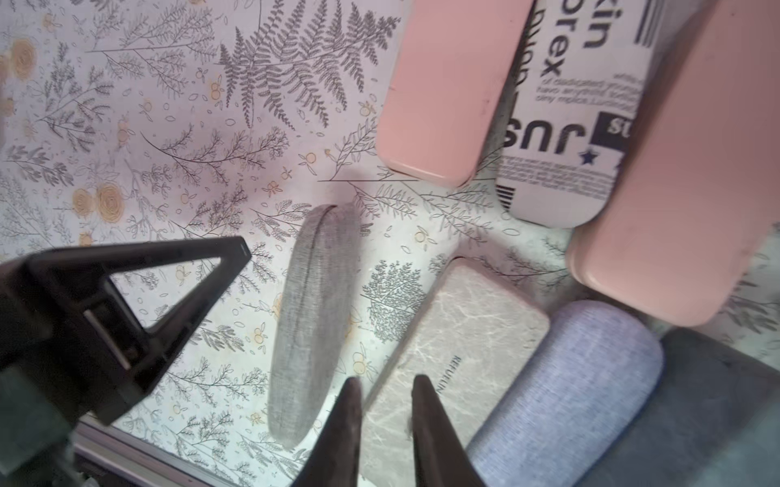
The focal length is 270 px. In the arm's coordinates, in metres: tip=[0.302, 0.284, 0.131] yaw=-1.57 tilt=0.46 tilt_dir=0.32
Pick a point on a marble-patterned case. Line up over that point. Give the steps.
Marble-patterned case: at (456, 337)
Spot straight below the gripper: (411, 305)
Gap right in the image ≈ 0.032 m
Gap up in the image ≈ -0.010 m
Image right, in the arm's axes = (cos(yaw), sin(yaw)) = (cos(-1.57), sin(-1.57)) = (0.001, -1.000)
Image up, in the arm's axes = (-sin(yaw), cos(yaw)) = (1.000, 0.001)
Move = gap right × image right + gap up × image up = 0.032 × (0.001, -1.000) + (-0.010) × (1.000, 0.001) = (-0.010, -0.032) m
Target = tip + move = (0.302, 0.284) + (-0.010, -0.032) = (0.292, 0.252) m
Length of the move = √((-0.010)² + (-0.032)²) = 0.034 m
Lined up before the move (within 0.02 m)? 0.034 ≥ 0.02, so no
